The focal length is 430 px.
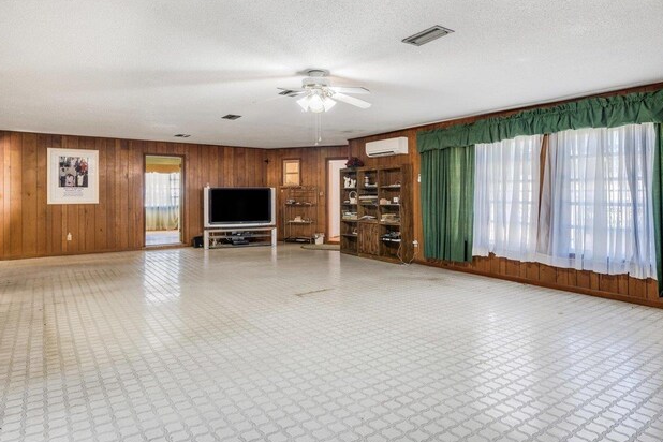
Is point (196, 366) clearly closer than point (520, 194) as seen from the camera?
Yes

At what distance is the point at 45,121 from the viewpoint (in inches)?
283

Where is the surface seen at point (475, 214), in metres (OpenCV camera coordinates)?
(2.22, -0.11, 6.66)

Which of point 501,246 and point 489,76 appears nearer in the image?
point 489,76

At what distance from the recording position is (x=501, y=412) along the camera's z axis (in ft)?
7.86

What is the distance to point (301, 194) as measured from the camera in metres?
11.1

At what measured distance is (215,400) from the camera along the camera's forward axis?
2.55m

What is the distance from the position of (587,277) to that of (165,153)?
8511 mm

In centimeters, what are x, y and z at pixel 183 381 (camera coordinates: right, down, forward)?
(-96, 104, 283)

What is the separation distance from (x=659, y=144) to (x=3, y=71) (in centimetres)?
674

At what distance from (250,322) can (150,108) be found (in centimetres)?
377

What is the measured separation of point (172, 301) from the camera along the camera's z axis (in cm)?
493

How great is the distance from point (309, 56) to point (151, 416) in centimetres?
307

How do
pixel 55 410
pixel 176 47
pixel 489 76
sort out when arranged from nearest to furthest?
1. pixel 55 410
2. pixel 176 47
3. pixel 489 76

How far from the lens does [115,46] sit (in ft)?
12.0

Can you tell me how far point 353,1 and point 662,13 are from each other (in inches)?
84.3

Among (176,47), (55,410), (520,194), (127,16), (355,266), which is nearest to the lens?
(55,410)

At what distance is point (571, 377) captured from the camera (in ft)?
9.40

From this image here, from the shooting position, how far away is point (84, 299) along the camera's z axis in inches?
197

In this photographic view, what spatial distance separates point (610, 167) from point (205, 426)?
5056mm

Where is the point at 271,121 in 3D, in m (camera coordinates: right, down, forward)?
(-1.00, -1.67, 7.31)

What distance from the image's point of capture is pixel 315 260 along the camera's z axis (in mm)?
8164
